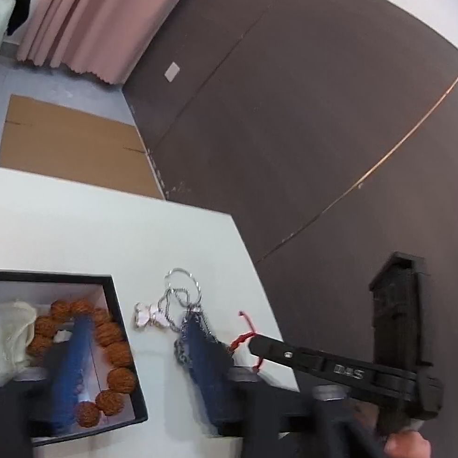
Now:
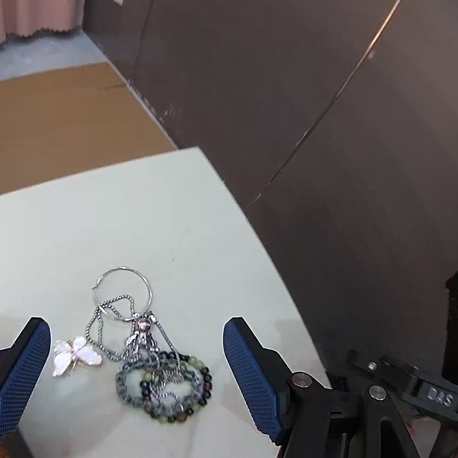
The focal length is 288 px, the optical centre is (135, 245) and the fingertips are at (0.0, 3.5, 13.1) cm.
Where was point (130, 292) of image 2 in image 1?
[187, 289]
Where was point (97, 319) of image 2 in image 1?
[166, 298]
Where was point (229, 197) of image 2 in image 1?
[245, 253]
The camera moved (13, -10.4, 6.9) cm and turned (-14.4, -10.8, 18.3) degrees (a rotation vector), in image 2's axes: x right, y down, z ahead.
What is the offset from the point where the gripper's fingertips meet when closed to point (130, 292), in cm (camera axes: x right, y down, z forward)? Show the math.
Same point in image 1: (187, 289)
Lens distortion: small
With the camera's turn undone = (187, 289) rotated by (14.4, 10.8, -18.3) degrees = (245, 189)
Disparity in x = 245 - 130 = 115 px
Pixels from centre = 245 - 135 = 110 px
Depth = (focal length * move right - pixels from centre * move ahead) / disparity = (288 * 13 - 110 * 6.9) / 115 = (3744 - 759) / 115 = 2985 / 115 = 26.0 cm
Right of the camera = (x - centre x) * depth / focal length = (130 - 135) * 26.0 / 288 = -0.5 cm
Down from the camera = (y - centre y) * depth / focal length = (292 - 245) * 26.0 / 288 = 4.2 cm
Offset = (right, down, depth) - fingertips = (-0.5, 4.2, 26.0) - (0.0, 3.5, 13.1) = (-0.5, 0.7, 12.9) cm
Is that point where the fingertips would close? no
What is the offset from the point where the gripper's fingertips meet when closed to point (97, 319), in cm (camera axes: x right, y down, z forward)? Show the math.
Same point in image 1: (166, 298)
Lens distortion: small
With the camera's turn undone = (166, 298) rotated by (14.4, 10.8, -18.3) degrees = (226, 205)
Disparity in x = 226 - 97 = 129 px
Pixels from centre = 226 - 135 = 91 px
Depth = (focal length * move right - pixels from centre * move ahead) / disparity = (288 * 13 - 91 * 6.9) / 129 = (3744 - 627.9) / 129 = 3116.1 / 129 = 24.2 cm
Right of the camera ≈ -3.2 cm
Down from the camera ≈ 6.4 cm
Offset = (right, down, depth) - fingertips = (-3.2, 6.4, 24.2) - (0.0, 3.5, 13.1) = (-3.2, 2.9, 11.1) cm
Is that point where the fingertips would close? no
